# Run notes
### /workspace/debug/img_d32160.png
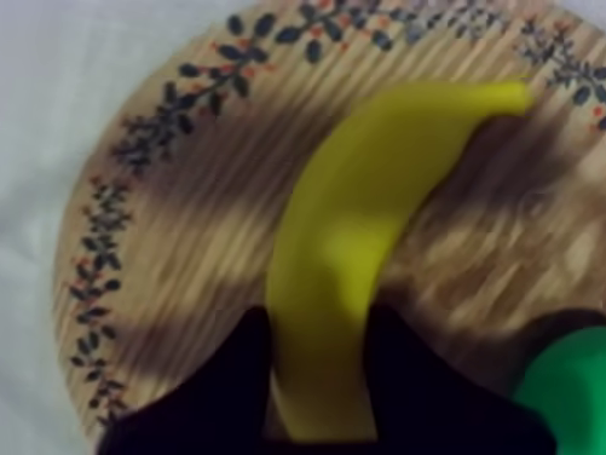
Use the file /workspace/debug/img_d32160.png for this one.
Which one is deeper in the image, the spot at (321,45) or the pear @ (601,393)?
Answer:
the spot at (321,45)
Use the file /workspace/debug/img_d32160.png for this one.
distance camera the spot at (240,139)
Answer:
167 millimeters
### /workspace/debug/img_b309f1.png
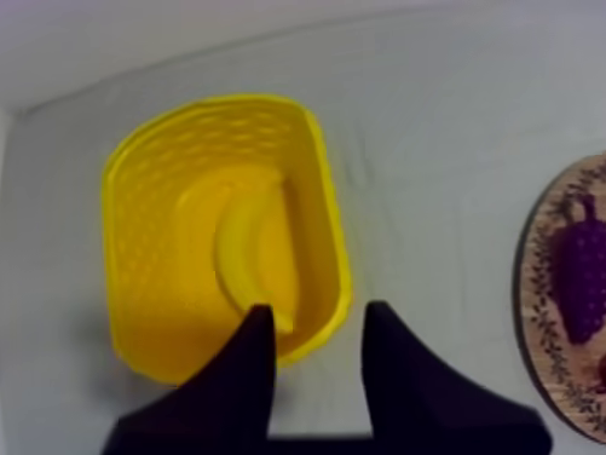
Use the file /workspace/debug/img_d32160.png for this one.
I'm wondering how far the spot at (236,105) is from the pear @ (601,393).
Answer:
161 millimeters
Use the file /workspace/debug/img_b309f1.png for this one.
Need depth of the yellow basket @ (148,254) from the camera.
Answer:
423 millimeters
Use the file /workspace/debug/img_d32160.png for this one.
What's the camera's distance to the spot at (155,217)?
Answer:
176 millimeters
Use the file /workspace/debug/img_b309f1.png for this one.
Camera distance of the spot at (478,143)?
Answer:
469 millimeters
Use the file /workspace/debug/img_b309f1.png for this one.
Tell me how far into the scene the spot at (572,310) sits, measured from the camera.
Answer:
380 millimeters
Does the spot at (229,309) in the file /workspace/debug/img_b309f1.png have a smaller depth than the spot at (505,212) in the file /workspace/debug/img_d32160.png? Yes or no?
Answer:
no
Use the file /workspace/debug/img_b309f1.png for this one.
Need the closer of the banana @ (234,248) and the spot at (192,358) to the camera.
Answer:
the spot at (192,358)
